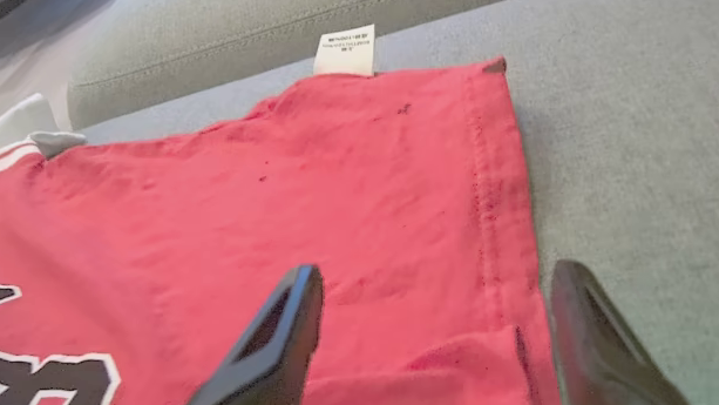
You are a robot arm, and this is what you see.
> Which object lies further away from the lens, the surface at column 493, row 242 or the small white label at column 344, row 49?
the small white label at column 344, row 49
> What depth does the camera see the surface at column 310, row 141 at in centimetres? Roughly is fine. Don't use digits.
twenty-four centimetres
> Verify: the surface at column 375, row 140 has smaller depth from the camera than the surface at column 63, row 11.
yes
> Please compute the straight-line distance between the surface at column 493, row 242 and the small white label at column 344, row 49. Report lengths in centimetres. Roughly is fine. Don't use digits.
thirteen centimetres
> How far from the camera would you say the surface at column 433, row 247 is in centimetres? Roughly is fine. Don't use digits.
eighteen centimetres
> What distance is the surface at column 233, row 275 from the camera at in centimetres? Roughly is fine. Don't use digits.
twenty-one centimetres
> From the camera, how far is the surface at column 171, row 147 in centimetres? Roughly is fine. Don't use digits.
twenty-nine centimetres
